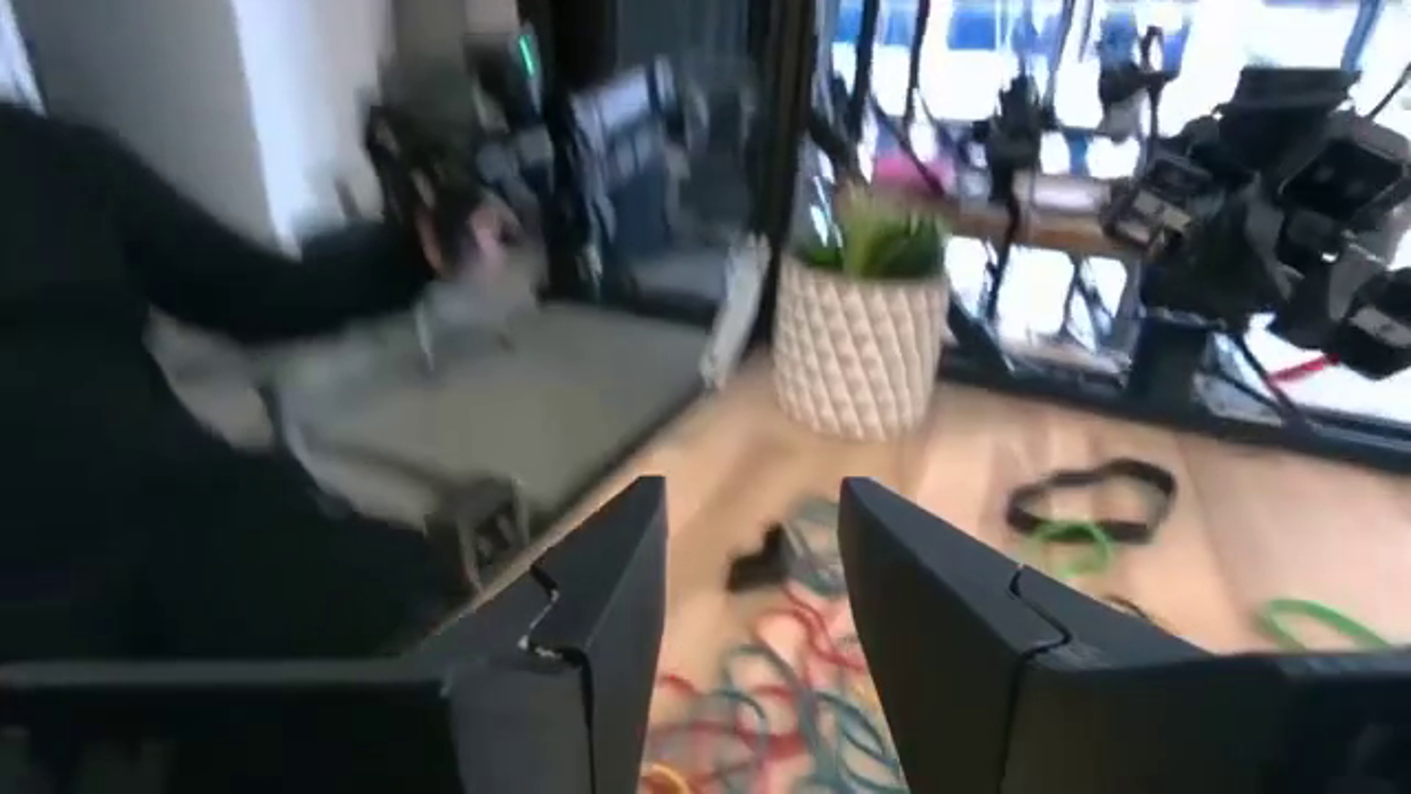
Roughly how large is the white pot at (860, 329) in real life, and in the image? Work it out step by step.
True size ≈ 12.5 cm
Edges: (775, 342), (937, 361)
Apparent size = √((937 - 775)² + (361 - 342)²) = 163 px
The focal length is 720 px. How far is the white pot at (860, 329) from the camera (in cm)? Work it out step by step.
Distance from the camera = focal length · true size / apparent size = 720 · 12.5 / 163 = 55.2 cm
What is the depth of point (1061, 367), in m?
0.653
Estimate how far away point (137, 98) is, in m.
2.528
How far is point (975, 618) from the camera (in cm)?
6.8
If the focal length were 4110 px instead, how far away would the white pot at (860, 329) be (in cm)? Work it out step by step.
Distance from the camera = focal length · true size / apparent size = 4110 · 12.5 / 163 = 315.2 cm
